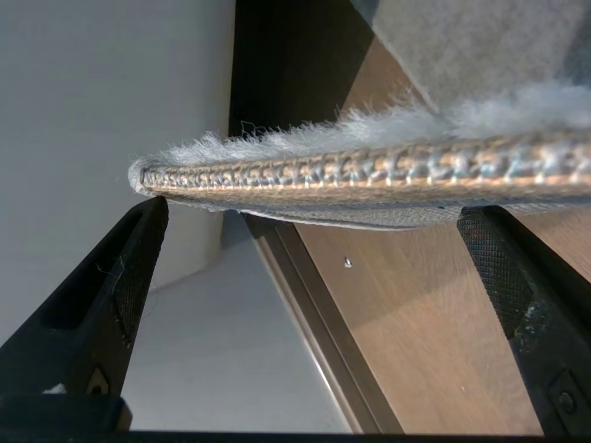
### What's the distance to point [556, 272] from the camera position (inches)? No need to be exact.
That's 3 in.

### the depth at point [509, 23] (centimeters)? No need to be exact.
That's 23 cm.

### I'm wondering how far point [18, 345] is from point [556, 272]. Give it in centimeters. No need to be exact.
Roughly 10 cm in a straight line.

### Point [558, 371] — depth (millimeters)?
The depth is 76 mm.

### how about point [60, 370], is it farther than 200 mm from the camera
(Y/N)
N.

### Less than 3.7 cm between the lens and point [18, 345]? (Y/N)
N.

